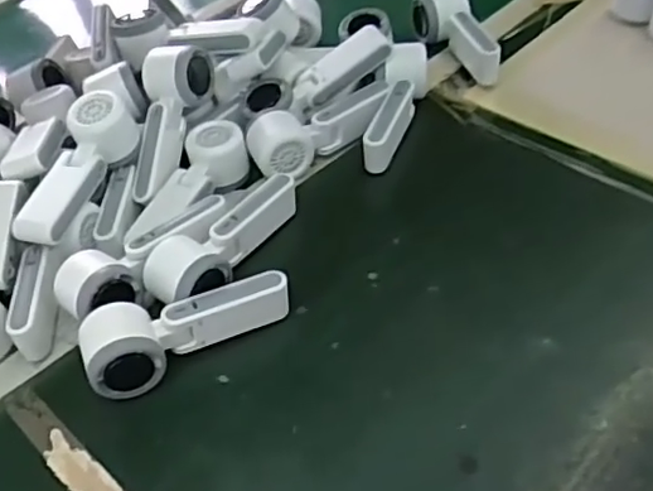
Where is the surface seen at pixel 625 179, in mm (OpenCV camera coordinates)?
(280, -61, 691)

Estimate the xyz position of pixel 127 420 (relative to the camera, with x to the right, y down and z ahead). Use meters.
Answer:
(-0.151, 0.133, 0.533)

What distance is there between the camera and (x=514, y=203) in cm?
65.9

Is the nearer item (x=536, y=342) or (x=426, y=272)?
(x=536, y=342)

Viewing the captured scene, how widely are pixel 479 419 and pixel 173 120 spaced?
1.345 ft

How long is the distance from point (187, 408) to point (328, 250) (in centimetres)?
19.5

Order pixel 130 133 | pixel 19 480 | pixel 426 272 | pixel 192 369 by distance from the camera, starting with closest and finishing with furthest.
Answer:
pixel 19 480
pixel 192 369
pixel 426 272
pixel 130 133

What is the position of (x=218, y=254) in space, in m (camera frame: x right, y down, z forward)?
(-0.091, 0.008, 0.597)

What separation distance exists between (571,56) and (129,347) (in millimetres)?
662

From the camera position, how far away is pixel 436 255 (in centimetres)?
62.9

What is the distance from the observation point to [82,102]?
2.192ft

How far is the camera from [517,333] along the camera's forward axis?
55.8 cm

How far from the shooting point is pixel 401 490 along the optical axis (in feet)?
1.593

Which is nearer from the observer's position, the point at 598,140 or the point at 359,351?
the point at 359,351

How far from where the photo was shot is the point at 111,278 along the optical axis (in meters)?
0.570

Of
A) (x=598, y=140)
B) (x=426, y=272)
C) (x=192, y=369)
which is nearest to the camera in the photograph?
(x=192, y=369)

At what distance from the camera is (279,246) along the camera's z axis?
650 millimetres

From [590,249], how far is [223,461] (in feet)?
1.118

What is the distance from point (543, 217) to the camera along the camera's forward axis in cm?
64.6

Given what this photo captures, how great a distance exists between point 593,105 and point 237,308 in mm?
550

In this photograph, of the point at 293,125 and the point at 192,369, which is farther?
the point at 293,125

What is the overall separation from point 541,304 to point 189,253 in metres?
0.283

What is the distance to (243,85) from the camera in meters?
0.766
